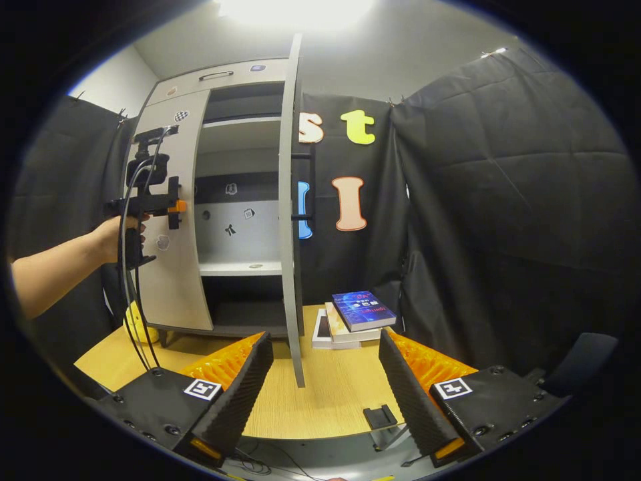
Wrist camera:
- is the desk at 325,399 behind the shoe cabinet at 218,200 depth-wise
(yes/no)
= no
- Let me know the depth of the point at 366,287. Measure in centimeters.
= 97.7
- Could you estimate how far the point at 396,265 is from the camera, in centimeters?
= 93.8
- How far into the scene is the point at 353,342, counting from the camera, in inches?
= 22.8
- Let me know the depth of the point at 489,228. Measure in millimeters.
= 508
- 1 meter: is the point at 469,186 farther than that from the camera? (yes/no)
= no
